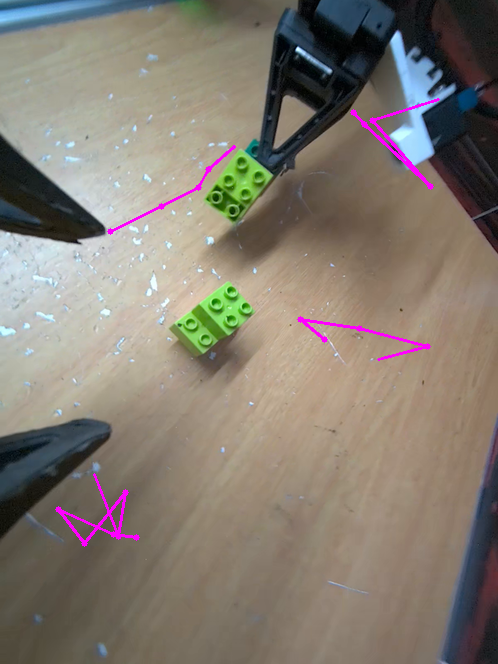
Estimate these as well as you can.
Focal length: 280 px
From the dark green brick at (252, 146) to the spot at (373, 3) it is 10 centimetres.
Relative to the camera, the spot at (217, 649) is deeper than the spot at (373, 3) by 5 centimetres.
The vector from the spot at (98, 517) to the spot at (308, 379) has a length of 20 centimetres.
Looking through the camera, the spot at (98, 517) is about 20 centimetres away.
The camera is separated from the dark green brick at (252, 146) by 22 centimetres.
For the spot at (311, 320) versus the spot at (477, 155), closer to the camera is the spot at (311, 320).
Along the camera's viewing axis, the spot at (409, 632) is 29 centimetres out.
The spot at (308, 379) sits 30 centimetres from the camera.
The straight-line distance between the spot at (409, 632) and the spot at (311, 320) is 34 centimetres.
